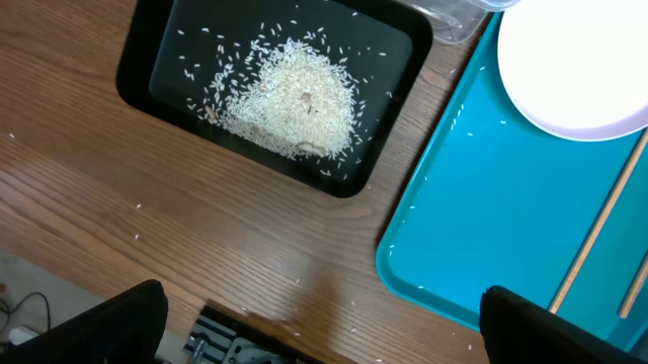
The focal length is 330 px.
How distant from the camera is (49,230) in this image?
399 mm

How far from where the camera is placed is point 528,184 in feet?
1.14

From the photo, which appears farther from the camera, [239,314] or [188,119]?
[239,314]

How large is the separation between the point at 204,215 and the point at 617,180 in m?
0.45

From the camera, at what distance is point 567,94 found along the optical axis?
32.3 centimetres

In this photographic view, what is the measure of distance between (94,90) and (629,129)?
555 mm

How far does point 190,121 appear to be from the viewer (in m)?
0.36

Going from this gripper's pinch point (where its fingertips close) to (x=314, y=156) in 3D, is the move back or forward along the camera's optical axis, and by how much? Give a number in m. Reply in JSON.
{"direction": "forward", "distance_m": 0.259}

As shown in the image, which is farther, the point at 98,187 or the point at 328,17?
the point at 98,187

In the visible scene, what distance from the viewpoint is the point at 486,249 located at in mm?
363

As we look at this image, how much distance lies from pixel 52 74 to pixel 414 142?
40.5 cm

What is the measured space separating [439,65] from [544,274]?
25.8 cm

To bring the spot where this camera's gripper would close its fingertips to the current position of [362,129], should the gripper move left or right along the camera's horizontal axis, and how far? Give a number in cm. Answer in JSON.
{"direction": "right", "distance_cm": 4.0}

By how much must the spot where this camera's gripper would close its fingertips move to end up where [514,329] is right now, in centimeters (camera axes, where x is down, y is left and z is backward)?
(0.2, -4.7, 1.6)

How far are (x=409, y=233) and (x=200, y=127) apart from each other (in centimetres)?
25.7

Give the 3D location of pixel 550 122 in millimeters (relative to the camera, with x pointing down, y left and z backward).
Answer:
(-60, -225, -326)

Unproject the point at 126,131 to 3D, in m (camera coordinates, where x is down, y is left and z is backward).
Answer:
(-0.058, 0.225, -0.368)

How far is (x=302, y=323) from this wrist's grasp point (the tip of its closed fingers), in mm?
336

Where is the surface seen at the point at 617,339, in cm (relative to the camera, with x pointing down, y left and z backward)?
(17.7, -33.0, -36.9)

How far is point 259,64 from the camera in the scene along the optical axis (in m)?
0.34

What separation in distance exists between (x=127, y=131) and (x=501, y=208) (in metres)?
0.42

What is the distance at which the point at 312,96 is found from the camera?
1.122 feet

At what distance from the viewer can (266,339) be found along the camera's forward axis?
407 mm

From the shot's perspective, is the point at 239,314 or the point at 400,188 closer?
the point at 400,188

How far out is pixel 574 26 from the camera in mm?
312
